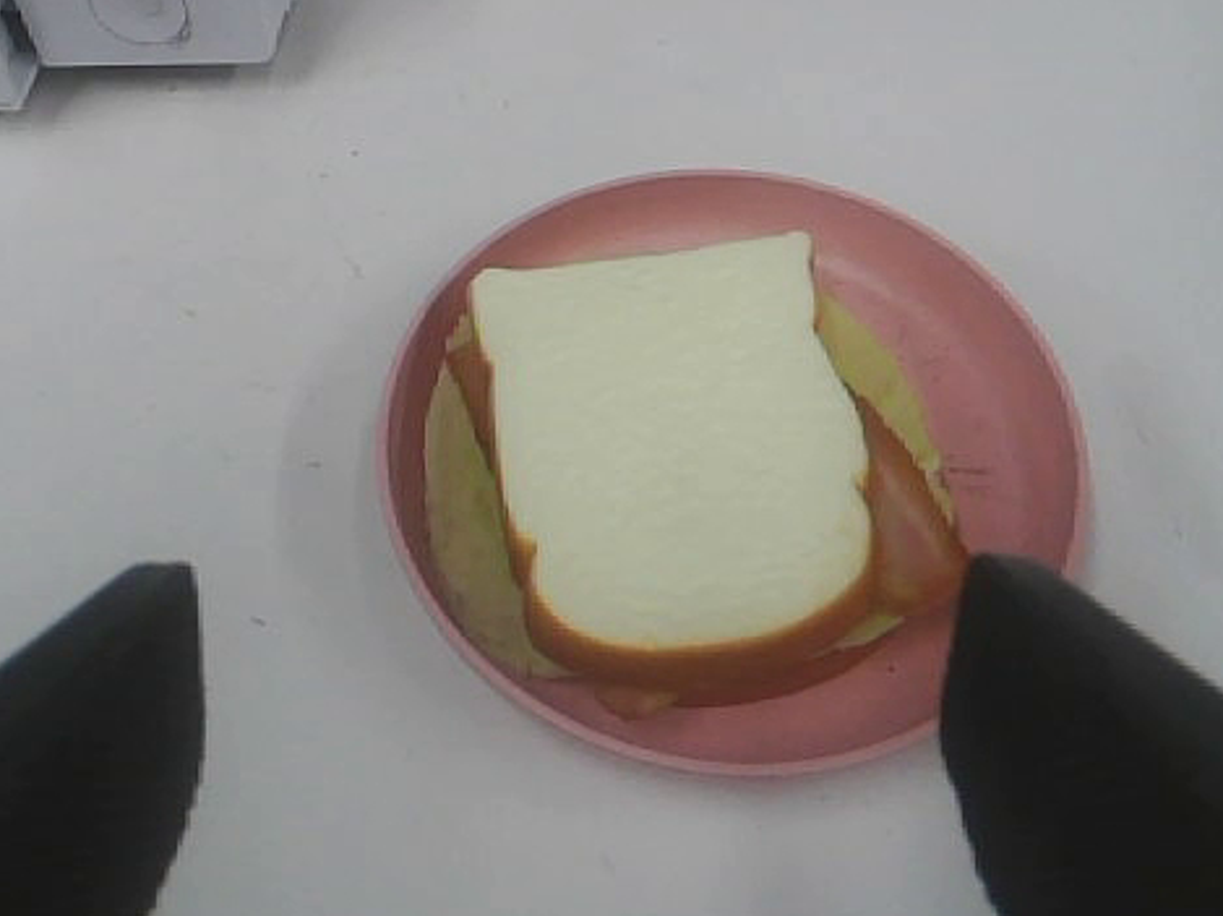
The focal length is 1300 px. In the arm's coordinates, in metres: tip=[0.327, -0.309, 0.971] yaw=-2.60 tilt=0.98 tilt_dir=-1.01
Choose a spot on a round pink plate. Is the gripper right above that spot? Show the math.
Round pink plate: at (1018, 392)
Where the gripper would land: below the image
Gap right in the image ≈ 0.137 m
Gap up in the image ≈ 0.164 m
Image right, in the arm's axes = (cos(yaw), sin(yaw)) = (cos(-2.60), sin(-2.60)) = (-0.857, -0.516)
Image up, in the arm's axes = (-sin(yaw), cos(yaw)) = (0.516, -0.857)
Move = gap right × image right + gap up × image up = 0.137 × (-0.857, -0.516) + 0.164 × (0.516, -0.857) = (-0.033, -0.211) m
Goal = tip + move = (0.327, -0.309) + (-0.033, -0.211) = (0.294, -0.520) m
Length of the move = √((-0.033)² + (-0.211)²) = 0.214 m
Lined up (within 0.02 m)? 0.214 ≥ 0.02, so no
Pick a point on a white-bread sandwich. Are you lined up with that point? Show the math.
White-bread sandwich: at (674, 460)
Where the gripper would land: below the image
Gap right in the image ≈ 0.028 m
Gap up in the image ≈ 0.123 m
Image right, in the arm's axes = (cos(yaw), sin(yaw)) = (cos(-2.60), sin(-2.60)) = (-0.857, -0.516)
Image up, in the arm's axes = (-sin(yaw), cos(yaw)) = (0.516, -0.857)
Move = gap right × image right + gap up × image up = 0.028 × (-0.857, -0.516) + 0.123 × (0.516, -0.857) = (0.039, -0.120) m
Goal = tip + move = (0.327, -0.309) + (0.039, -0.120) = (0.366, -0.429) m
Length of the move = √(0.039² + (-0.120)²) = 0.126 m
Lined up (within 0.02 m)? 0.126 ≥ 0.02, so no
